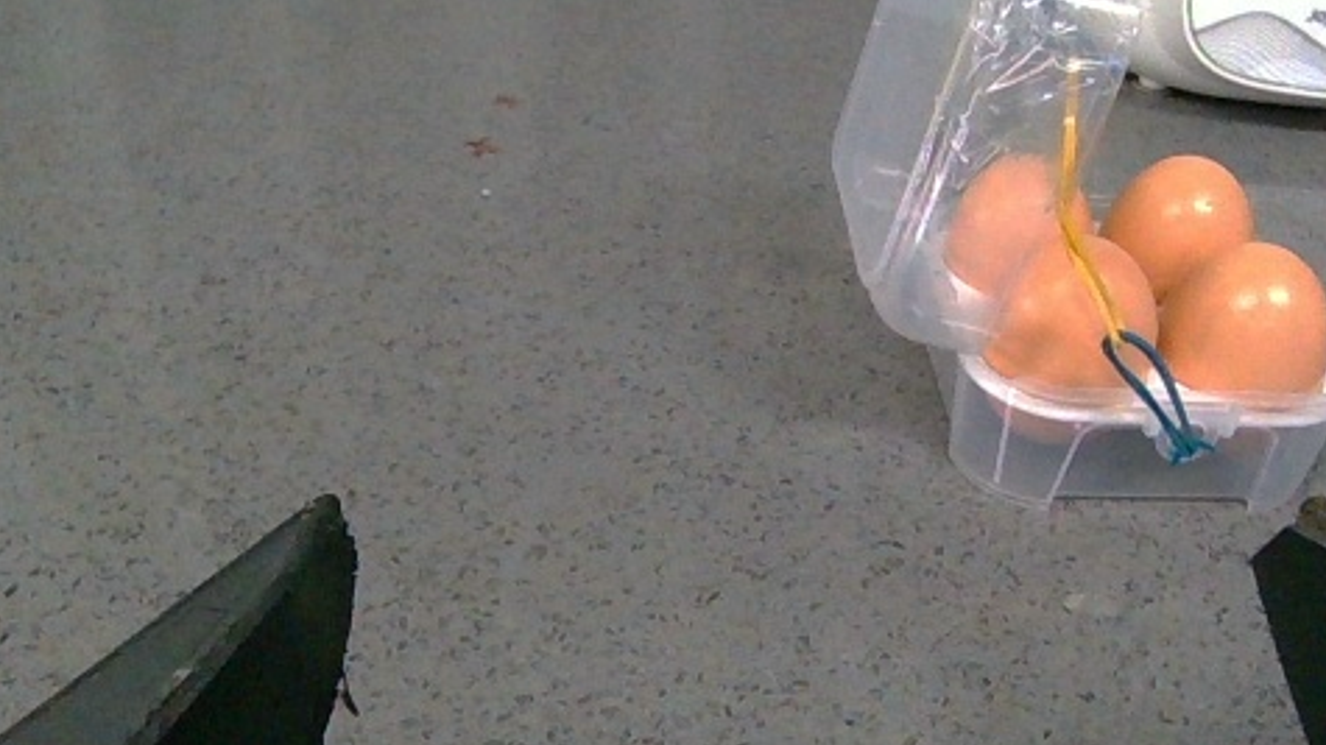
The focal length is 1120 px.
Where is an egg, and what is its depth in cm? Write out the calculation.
Location: (1252, 322)
Edges: (1243, 393), (1251, 240)
Apparent size = √((1251 − 1243)² + (393 − 240)²) = 153 px
Actual size ≈ 3.9 cm
Depth = focal length × actual size / apparent size = 1120 × 3.9 / 153 = 28.5 cm
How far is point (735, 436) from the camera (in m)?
0.293
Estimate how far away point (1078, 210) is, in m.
0.238
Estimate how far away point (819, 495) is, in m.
0.274
